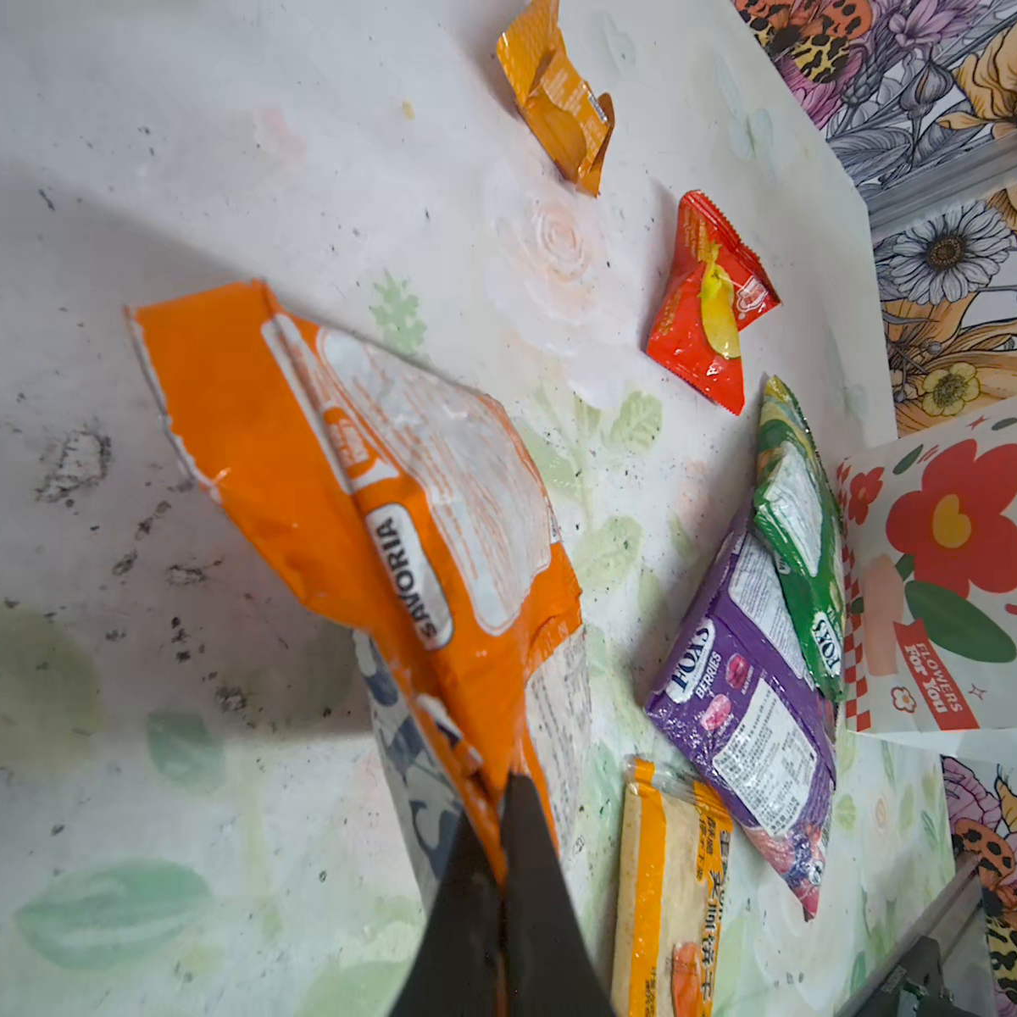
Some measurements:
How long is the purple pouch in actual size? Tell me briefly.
In the real world, the longest dimension of the purple pouch is about 6.3 inches.
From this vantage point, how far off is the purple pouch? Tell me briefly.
From the viewpoint of this photo, the purple pouch is 10.5 inches away.
